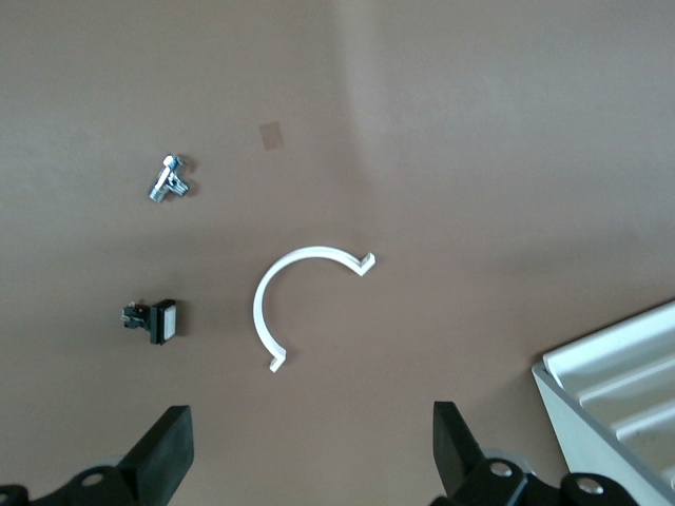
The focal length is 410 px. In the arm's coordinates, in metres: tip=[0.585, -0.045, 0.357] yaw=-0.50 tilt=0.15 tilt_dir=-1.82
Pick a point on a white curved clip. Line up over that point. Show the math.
White curved clip: at (314, 252)
Spot straight below the gripper: (321, 240)
Gap right in the image ≈ -0.008 m
Gap up in the image ≈ -0.012 m
Image right, in the arm's axes = (cos(yaw), sin(yaw)) = (cos(-0.50), sin(-0.50)) = (0.878, -0.479)
Image up, in the arm's axes = (-sin(yaw), cos(yaw)) = (0.479, 0.878)
Move = gap right × image right + gap up × image up = -0.008 × (0.878, -0.479) + (-0.012) × (0.479, 0.878) = (-0.013, -0.007) m
New position = tip + move = (0.585, -0.045) + (-0.013, -0.007) = (0.572, -0.052) m
Distance to move = √((-0.013)² + (-0.007)²) = 0.015 m
Lined up to begin with (within 0.02 m)? 0.015 < 0.02, so yes
